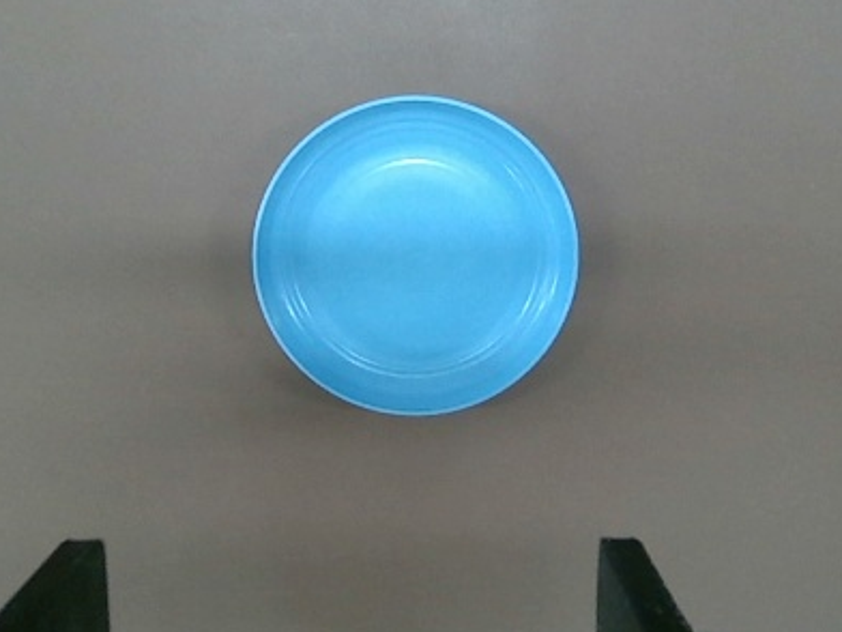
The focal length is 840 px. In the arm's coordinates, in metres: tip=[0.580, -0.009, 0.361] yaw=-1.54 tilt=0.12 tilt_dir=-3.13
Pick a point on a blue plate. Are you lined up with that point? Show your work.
Blue plate: pixel (413, 233)
Going straight down, the gripper lands at: (392, 221)
Error right in the picture ≈ 0.013 m
Error up in the picture ≈ -0.008 m
Picture right, in the arm's axes = (cos(yaw), sin(yaw)) = (cos(-1.54), sin(-1.54)) = (0.031, -1.000)
Picture up, in the arm's axes = (-sin(yaw), cos(yaw)) = (1.000, 0.031)
Move = error right · picture right + error up · picture up = 0.013 · (0.031, -1.000) + (-0.008) · (1.000, 0.031) = (-0.008, -0.013) m
Goal = tip + move = (0.580, -0.009) + (-0.008, -0.013) = (0.572, -0.022) m
Length of the move = √((-0.008)² + (-0.013)²) = 0.015 m
Lined up (within 0.02 m)? 0.015 < 0.02, so yes
